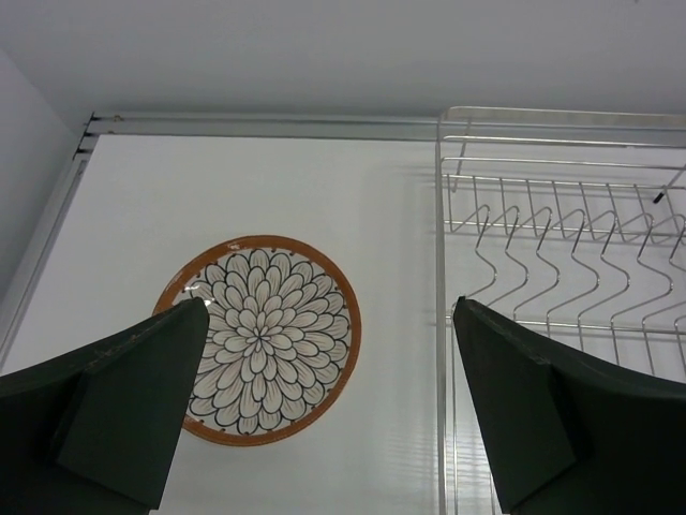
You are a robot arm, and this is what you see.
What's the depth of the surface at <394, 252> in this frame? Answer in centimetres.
About 46.8 cm.
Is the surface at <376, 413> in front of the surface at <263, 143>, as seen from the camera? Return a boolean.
True
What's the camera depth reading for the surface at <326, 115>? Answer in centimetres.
About 57.7 cm.
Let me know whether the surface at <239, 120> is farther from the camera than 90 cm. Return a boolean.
False
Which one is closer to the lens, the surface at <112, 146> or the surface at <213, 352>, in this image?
The surface at <213, 352>.
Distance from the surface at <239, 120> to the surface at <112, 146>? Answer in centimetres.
About 17.3 cm.
